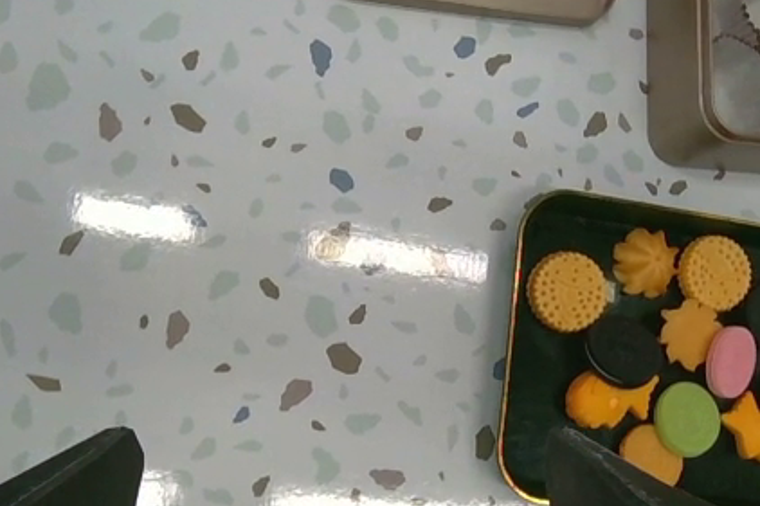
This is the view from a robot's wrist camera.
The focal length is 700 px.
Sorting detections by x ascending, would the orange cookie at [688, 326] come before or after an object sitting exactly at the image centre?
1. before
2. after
2

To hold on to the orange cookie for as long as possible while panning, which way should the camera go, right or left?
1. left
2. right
2

